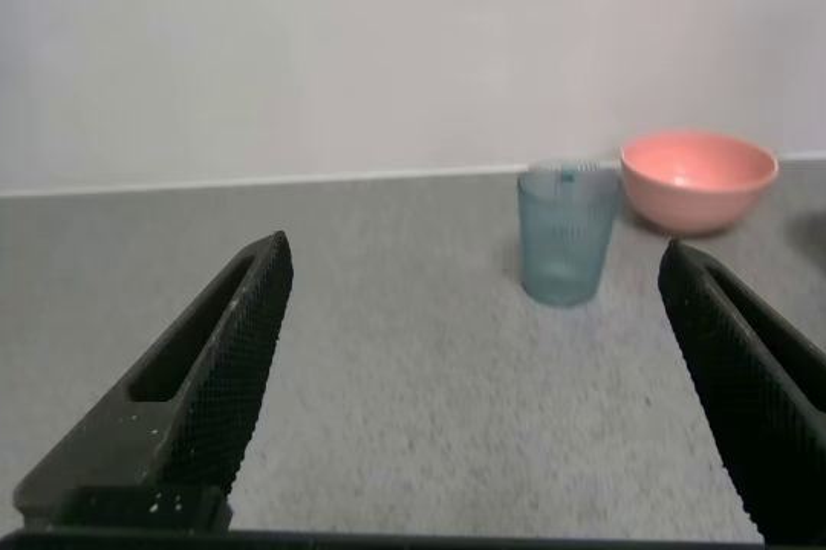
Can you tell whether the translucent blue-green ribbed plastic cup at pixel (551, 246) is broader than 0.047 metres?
Yep.
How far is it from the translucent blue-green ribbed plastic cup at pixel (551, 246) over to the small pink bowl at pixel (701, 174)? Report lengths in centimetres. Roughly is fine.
27 centimetres.
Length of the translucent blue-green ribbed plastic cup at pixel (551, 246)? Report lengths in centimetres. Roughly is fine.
13 centimetres.
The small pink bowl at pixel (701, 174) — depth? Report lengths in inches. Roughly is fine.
22 inches.
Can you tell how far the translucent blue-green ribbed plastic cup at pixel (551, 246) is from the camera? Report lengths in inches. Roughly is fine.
16 inches.
